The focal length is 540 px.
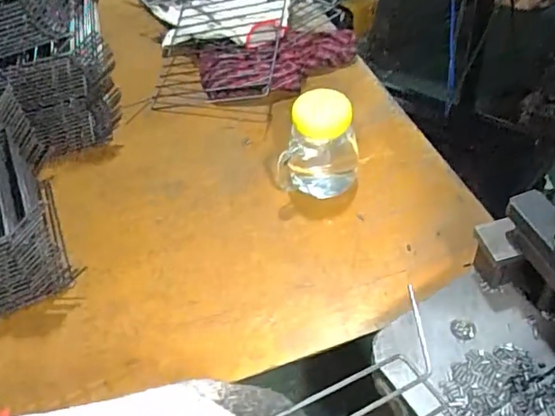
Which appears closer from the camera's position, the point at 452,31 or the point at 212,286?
the point at 212,286

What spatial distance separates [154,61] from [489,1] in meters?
0.674

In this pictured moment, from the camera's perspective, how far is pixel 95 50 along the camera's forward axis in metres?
0.670

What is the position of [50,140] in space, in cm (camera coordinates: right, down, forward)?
(-30.0, -9.0, 71.9)

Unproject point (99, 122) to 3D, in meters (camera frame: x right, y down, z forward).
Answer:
(-0.240, -0.116, 0.734)

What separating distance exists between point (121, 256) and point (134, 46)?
1.485 ft

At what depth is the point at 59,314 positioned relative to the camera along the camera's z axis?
568 millimetres

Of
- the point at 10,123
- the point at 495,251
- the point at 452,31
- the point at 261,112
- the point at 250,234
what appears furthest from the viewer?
the point at 452,31

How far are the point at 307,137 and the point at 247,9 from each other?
363mm

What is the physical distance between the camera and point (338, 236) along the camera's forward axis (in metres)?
0.599

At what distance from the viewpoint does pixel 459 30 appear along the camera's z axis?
1163 millimetres

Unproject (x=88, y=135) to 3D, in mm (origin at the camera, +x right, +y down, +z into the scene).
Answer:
(-256, -98, 738)

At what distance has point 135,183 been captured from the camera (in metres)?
0.701

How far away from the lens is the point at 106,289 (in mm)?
587

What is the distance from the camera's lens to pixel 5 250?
0.523m

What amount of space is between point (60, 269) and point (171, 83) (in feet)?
1.229

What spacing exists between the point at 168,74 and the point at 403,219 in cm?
44.4

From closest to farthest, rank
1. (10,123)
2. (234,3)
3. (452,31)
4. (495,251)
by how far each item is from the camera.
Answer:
(495,251), (10,123), (234,3), (452,31)

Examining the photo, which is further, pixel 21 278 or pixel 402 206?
pixel 402 206

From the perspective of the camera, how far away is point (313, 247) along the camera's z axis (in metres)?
0.592

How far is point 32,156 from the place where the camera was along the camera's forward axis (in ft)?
2.338

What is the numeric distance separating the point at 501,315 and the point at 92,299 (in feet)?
1.331
